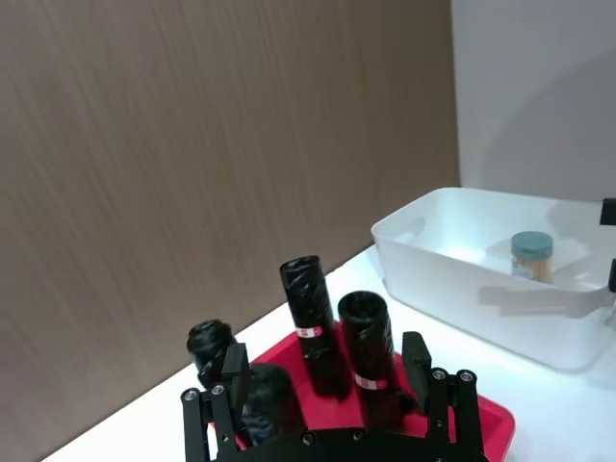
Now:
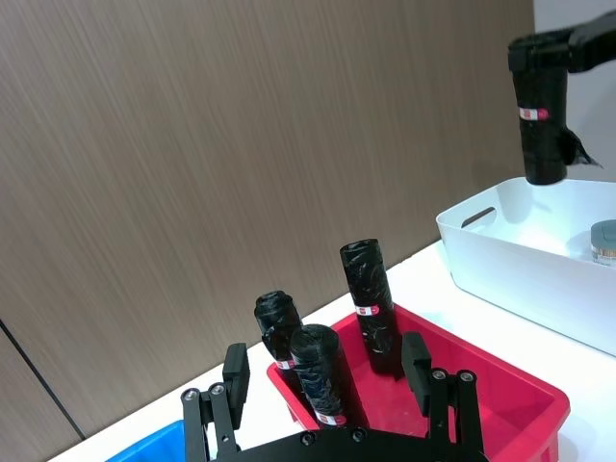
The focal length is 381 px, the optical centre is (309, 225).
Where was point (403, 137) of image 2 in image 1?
[337, 143]
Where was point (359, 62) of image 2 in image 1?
[294, 63]
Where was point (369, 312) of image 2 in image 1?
[311, 334]
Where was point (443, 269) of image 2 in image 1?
[375, 277]
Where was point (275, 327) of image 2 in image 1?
[213, 363]
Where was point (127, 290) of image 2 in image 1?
[19, 320]
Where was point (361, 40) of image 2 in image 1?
[296, 41]
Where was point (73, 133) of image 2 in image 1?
out of view
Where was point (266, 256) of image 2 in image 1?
[192, 271]
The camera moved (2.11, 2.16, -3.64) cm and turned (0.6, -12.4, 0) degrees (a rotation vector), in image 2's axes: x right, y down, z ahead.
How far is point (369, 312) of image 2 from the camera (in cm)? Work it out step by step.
Match in image 1: (311, 334)
Lens distortion: small
Corrected for the turn = (311, 334) rotated by (-0.6, 12.4, 0) degrees = (395, 341)
Parallax in y = 341 − 312 = 29 px
Pixels from centre = 341 − 225 = 116 px
Depth = (focal length × move down − pixels from centre × move ahead) / parallax = (381 × 2.16 − 116 × (-3.64)) / 29 = (822.96 − (-422.24)) / 29 = 1245.2 / 29 = 42.9 cm
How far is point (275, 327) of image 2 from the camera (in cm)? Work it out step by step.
Match in image 1: (213, 363)
Lens distortion: small
Corrected for the turn = (213, 363) rotated by (-0.6, 12.4, 0) degrees = (297, 363)
Parallax in y = 363 − 327 = 36 px
Pixels from centre = 363 − 225 = 138 px
Depth = (focal length × move down − pixels from centre × move ahead) / parallax = (381 × 2.16 − 138 × (-3.64)) / 36 = (822.96 − (-502.32)) / 36 = 1325.28 / 36 = 36.8 cm
